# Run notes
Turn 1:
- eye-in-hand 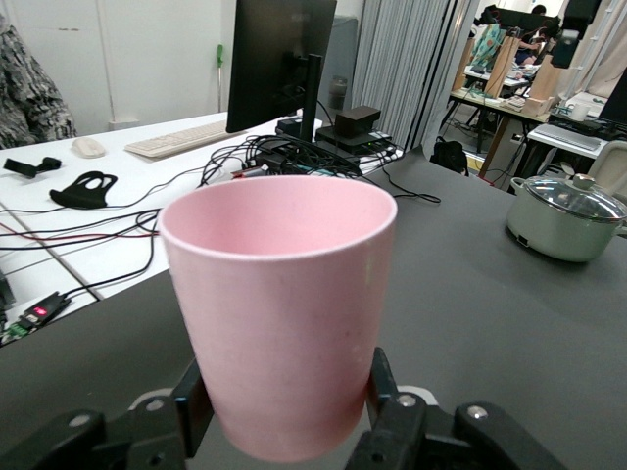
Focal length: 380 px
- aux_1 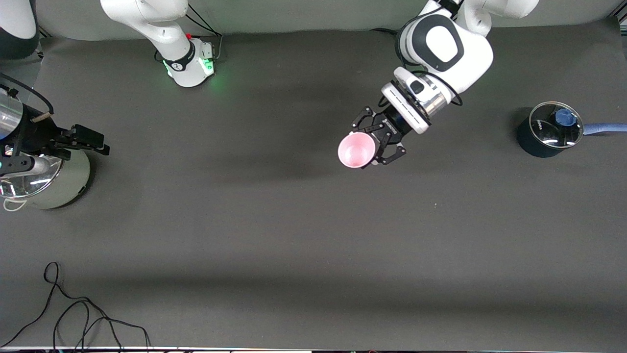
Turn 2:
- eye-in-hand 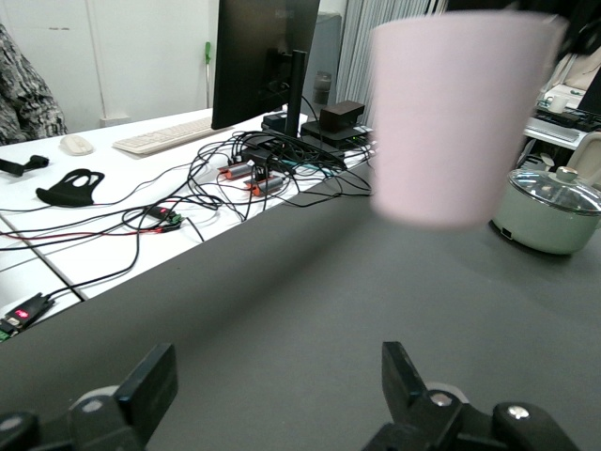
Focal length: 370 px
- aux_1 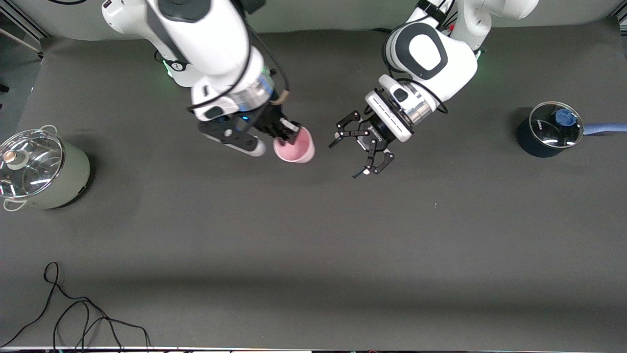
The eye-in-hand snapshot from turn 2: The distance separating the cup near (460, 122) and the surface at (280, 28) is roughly 96 cm.
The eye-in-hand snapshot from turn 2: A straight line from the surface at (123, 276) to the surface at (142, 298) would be 7 cm long.
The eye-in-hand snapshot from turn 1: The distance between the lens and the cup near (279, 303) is 9 cm.
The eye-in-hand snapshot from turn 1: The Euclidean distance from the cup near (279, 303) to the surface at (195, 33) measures 273 cm.
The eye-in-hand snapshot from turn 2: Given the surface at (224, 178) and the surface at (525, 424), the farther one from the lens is the surface at (224, 178).
